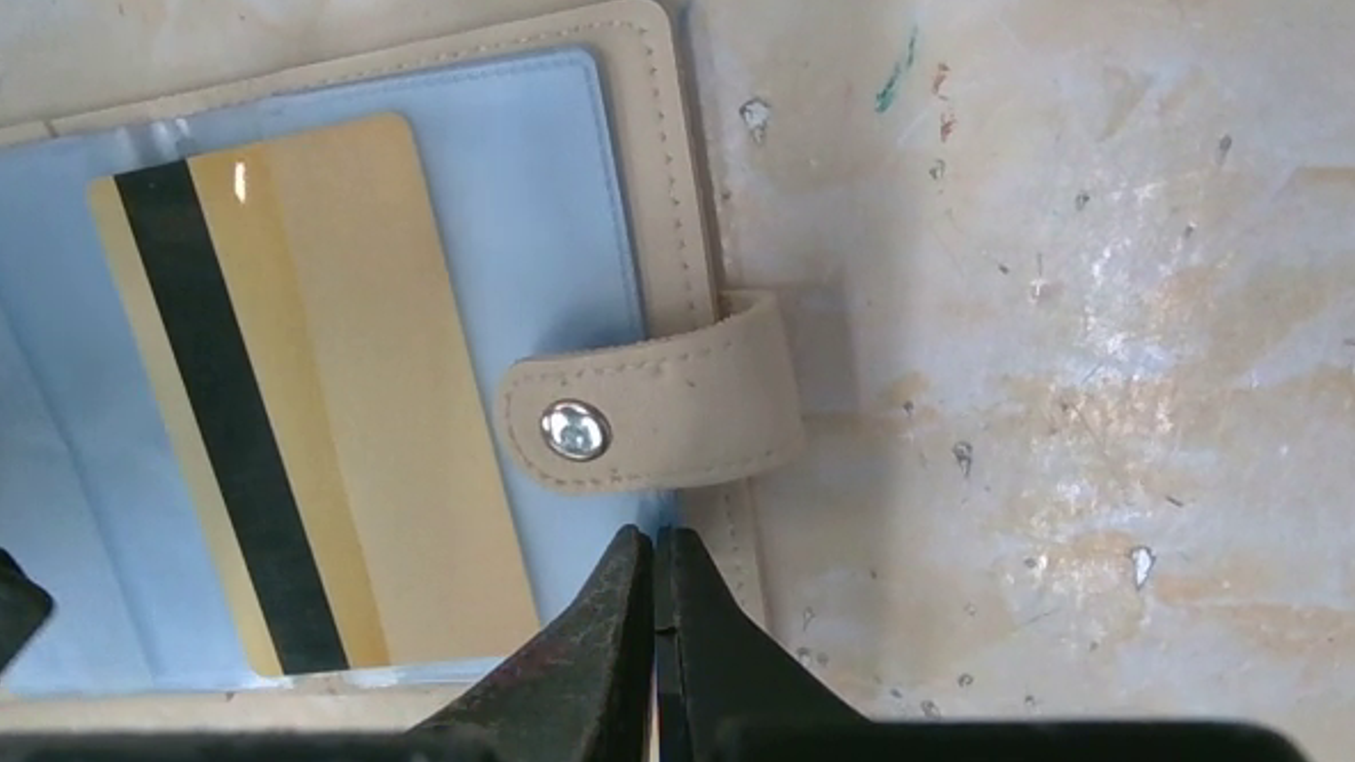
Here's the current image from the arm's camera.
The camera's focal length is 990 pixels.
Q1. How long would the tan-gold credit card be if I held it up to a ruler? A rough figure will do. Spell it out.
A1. Eighty-five millimetres.

